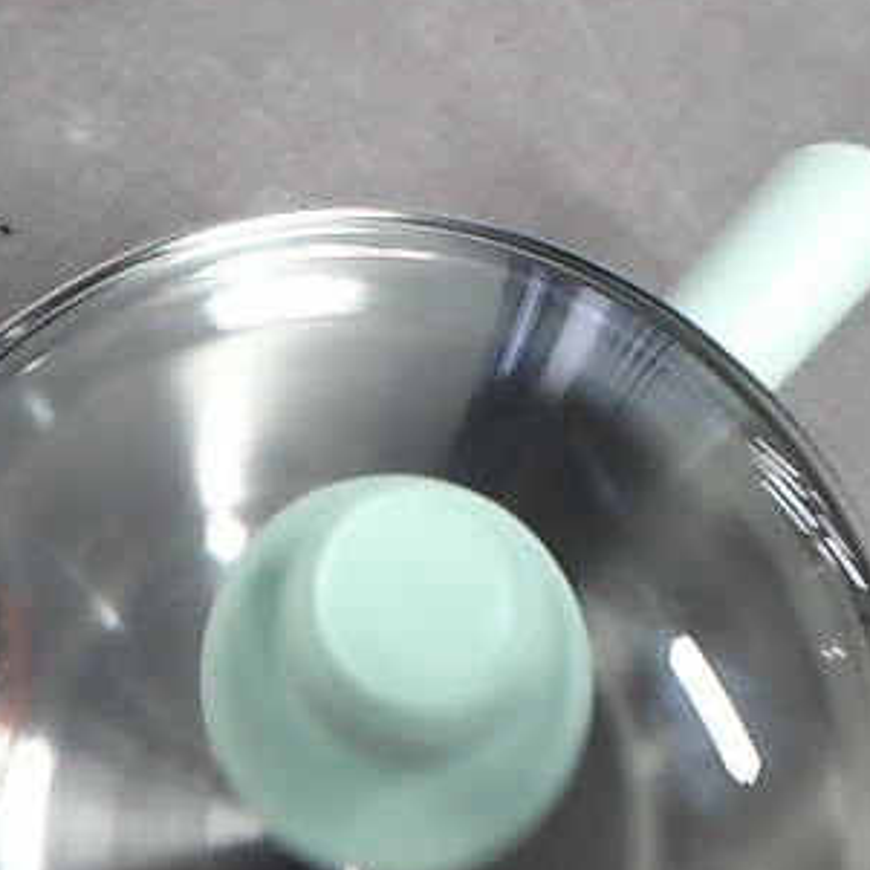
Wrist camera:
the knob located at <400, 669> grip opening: 4.7 centimeters
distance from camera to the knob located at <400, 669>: 14.7 centimeters
